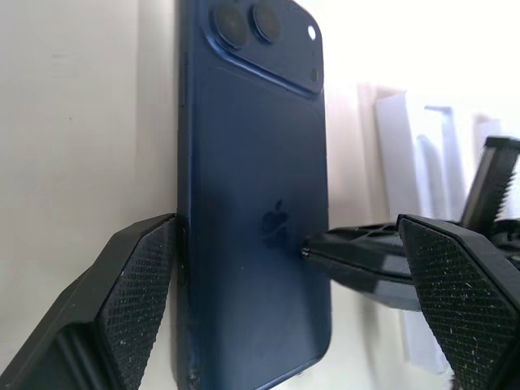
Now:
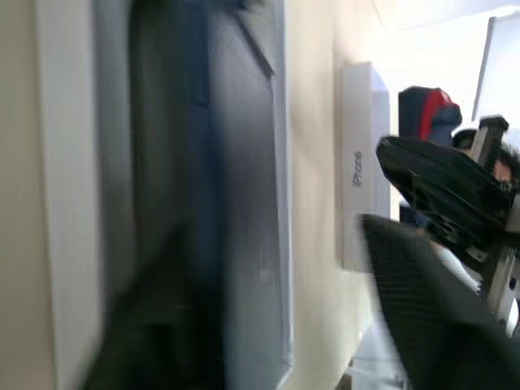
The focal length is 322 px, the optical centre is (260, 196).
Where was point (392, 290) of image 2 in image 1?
on the gripper
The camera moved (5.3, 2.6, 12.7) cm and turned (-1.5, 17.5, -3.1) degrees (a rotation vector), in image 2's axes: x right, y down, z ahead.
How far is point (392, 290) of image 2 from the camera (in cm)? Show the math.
Match in image 1: it moves with the camera, so can't triangulate
Depth: about 7.8 cm
